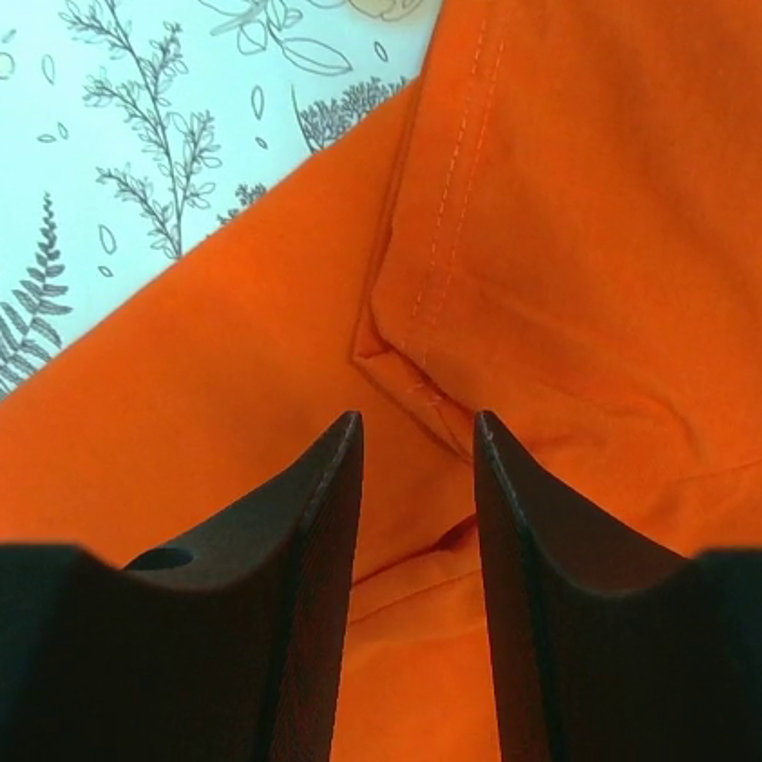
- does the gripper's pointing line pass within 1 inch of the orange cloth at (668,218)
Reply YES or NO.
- NO
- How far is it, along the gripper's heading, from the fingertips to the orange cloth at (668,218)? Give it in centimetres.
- Approx. 6.5 centimetres
